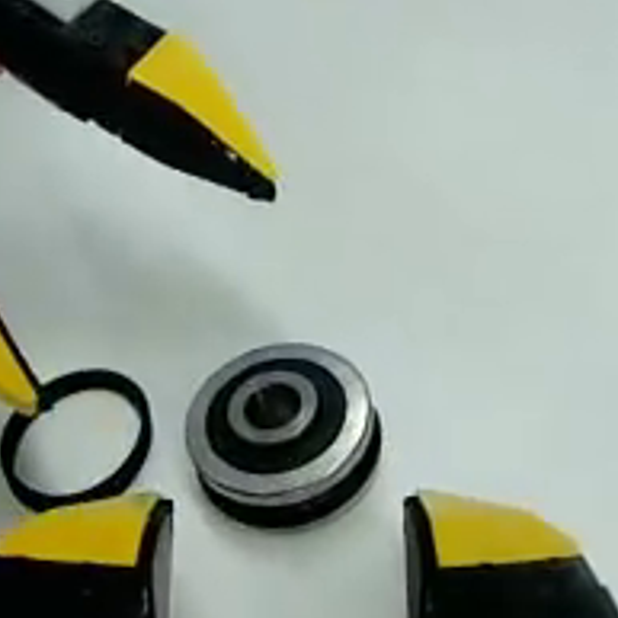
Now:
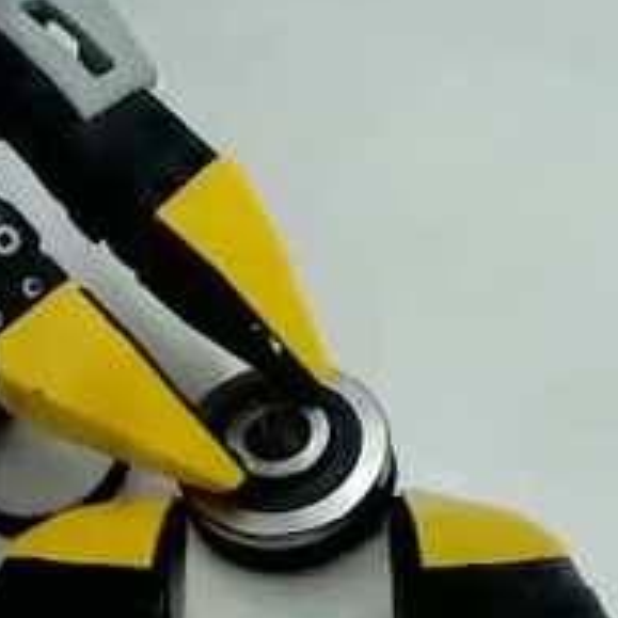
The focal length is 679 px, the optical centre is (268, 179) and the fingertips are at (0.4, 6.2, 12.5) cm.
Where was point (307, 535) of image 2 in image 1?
[299, 493]
